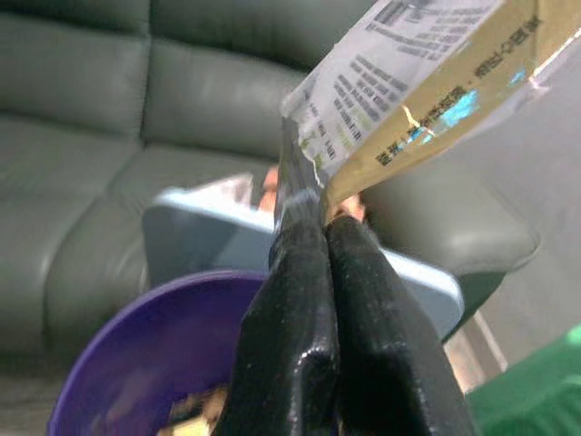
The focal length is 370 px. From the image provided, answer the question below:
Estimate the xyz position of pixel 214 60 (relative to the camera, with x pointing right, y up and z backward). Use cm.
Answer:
(-19.1, 38.2, -92.6)

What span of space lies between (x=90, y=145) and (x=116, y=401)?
26.62 inches

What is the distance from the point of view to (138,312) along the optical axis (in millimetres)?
355

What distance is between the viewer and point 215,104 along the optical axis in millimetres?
911

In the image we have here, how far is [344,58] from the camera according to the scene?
15.2cm

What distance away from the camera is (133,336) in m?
0.363

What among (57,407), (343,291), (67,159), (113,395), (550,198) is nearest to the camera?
(343,291)

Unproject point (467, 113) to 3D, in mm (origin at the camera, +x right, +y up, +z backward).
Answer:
(39, 22, -80)

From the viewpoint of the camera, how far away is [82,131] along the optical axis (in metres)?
0.905

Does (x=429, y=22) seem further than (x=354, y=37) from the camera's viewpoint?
No

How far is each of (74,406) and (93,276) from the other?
299 millimetres

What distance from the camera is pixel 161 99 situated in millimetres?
914

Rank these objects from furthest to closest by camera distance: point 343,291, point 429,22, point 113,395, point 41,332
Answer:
1. point 41,332
2. point 113,395
3. point 429,22
4. point 343,291

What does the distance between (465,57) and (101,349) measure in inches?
14.06

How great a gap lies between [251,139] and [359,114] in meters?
0.858

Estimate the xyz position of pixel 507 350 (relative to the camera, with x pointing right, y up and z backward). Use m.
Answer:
(0.615, -0.389, -1.037)

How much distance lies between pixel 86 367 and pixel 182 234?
15.9 cm

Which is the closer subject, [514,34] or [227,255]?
[514,34]

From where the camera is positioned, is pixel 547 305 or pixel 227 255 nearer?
pixel 227 255

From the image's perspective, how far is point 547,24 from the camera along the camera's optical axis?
67mm

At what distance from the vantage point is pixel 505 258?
637 millimetres

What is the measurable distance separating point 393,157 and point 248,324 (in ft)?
0.180

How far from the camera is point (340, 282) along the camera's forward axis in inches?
2.68
